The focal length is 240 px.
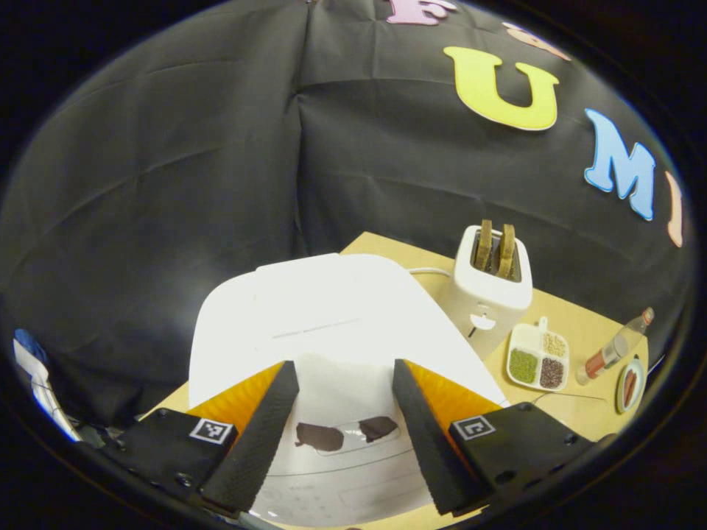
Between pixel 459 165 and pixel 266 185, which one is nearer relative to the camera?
pixel 459 165

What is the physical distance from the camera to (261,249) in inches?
25.16

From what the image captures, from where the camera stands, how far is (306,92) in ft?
1.47

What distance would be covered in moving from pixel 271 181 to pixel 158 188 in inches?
11.62

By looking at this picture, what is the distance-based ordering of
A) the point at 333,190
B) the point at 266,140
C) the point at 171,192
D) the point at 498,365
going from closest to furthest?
the point at 498,365 < the point at 171,192 < the point at 266,140 < the point at 333,190

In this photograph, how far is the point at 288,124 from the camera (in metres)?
0.50

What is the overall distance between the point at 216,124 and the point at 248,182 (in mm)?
193

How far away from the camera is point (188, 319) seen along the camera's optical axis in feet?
1.75

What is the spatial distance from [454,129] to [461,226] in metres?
0.26

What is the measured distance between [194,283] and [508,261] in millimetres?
687

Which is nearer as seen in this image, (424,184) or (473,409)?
(473,409)

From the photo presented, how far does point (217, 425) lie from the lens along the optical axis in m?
0.06

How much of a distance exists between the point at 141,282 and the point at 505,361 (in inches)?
30.29

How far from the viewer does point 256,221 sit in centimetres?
58.3

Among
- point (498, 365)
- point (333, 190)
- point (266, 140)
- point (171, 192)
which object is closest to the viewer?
point (498, 365)

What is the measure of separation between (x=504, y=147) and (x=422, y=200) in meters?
0.25

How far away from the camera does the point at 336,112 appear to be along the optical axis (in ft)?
1.54

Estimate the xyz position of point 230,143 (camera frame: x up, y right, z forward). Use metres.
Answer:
(0.321, -0.277, 0.417)

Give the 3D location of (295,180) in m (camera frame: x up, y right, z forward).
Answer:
(0.273, -0.161, 0.614)

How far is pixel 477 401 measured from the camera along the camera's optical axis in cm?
8.2

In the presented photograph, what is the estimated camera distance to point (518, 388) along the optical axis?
237 millimetres

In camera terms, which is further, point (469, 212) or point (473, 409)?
point (469, 212)

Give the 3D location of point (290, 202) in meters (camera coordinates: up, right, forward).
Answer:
(0.207, -0.179, 0.638)
